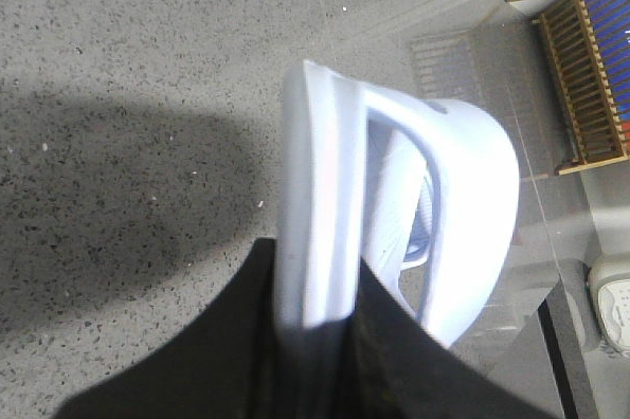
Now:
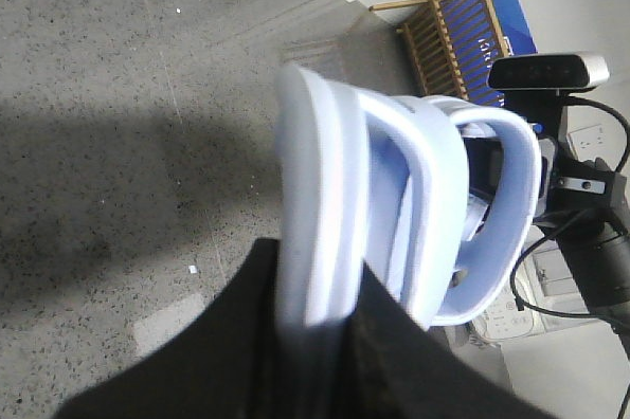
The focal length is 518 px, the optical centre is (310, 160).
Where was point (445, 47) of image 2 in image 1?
[586, 38]
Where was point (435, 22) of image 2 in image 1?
[577, 13]
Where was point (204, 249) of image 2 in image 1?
hidden
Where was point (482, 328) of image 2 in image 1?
[616, 334]
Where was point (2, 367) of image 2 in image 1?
hidden
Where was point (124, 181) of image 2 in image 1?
hidden
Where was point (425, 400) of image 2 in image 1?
on the gripper
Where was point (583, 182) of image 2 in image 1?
out of view
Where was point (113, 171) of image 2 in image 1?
hidden
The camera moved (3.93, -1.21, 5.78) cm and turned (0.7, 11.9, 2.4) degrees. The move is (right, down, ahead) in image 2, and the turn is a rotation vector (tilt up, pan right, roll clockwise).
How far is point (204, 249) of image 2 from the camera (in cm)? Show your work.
In image 1: hidden, so can't triangulate
Estimated depth ≈ 42.2 cm
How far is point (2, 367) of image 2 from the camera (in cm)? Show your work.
In image 1: hidden, so can't triangulate
Estimated depth ≈ 25.5 cm
